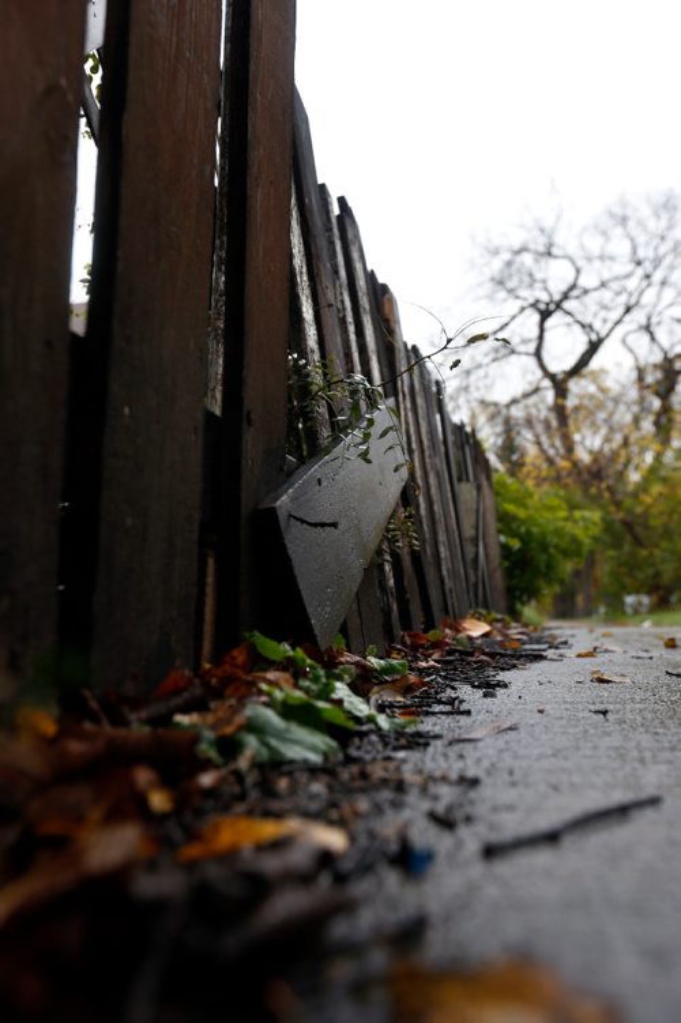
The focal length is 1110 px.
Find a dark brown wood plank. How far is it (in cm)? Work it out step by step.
Pixel: (407, 500)
Endpoints: (388, 288), (413, 628)
Span in pixels = √((413 − 388)² + (628 − 288)²) = 341 px
Actual span ≈ 145.9 cm
Distance = focal length × actual span ÷ span in pixels = 1110 × 145.9 ÷ 341 = 474.9 cm
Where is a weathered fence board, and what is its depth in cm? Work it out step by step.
Pixel: (316, 240)
Endpoints: (297, 93), (341, 373)
Span in pixels = √((341 − 297)² + (373 − 93)²) = 283 px
Actual span ≈ 98.7 cm
Distance = focal length × actual span ÷ span in pixels = 1110 × 98.7 ÷ 283 = 387.1 cm
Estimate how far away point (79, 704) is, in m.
2.376
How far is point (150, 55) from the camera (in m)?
2.634
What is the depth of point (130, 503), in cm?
251.6
